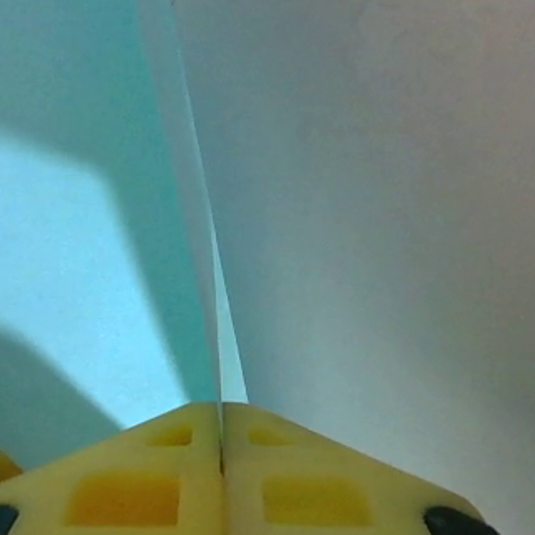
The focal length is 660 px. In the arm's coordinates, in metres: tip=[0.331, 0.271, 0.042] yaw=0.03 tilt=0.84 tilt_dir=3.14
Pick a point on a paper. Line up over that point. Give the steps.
Paper: pixel (15, 185)
Going straight down, the gripper lands at: (349, 349)
Error right in the picture ≈ -0.064 m
Error up in the picture ≈ 0.017 m
Picture right, in the arm's axes = (cos(yaw), sin(yaw)) = (cos(0.03), sin(0.03)) = (1.000, 0.030)
Picture up, in the arm's axes = (-sin(yaw), cos(yaw)) = (-0.030, 1.000)
Move = error right * picture right + error up * picture up = -0.064 * (1.000, 0.030) + 0.017 * (-0.030, 1.000) = (-0.065, 0.015) m
Target = tip + move = (0.331, 0.271) + (-0.065, 0.015) = (0.266, 0.286) m
Length of the move = sqrt((-0.065)^2 + 0.015^2) = 0.067 m
Lined up before the move (within 0.02 m)? 0.067 >= 0.02, so no
